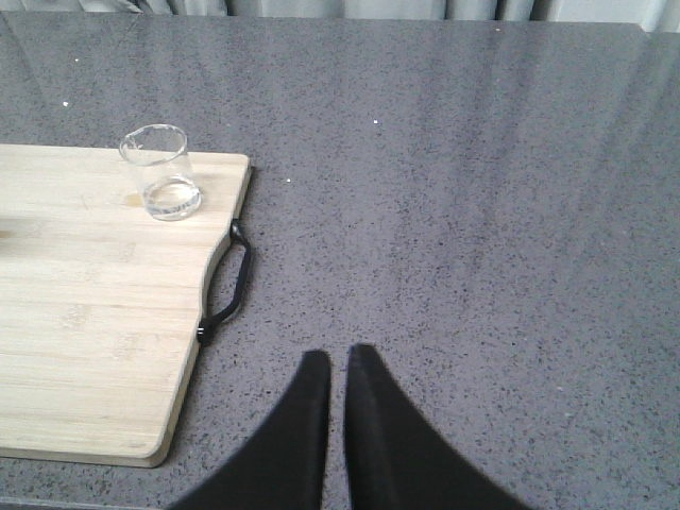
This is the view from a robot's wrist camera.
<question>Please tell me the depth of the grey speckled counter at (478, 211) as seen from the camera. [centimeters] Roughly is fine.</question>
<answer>About 45 centimeters.</answer>
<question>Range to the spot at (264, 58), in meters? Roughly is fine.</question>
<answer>About 0.64 meters.</answer>
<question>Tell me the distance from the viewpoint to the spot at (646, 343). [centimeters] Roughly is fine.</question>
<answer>About 36 centimeters.</answer>
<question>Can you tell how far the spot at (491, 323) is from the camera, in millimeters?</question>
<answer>About 367 millimeters.</answer>
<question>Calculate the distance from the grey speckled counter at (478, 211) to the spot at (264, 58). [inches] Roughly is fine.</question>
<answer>About 14 inches.</answer>
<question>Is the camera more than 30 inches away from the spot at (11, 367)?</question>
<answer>No.</answer>
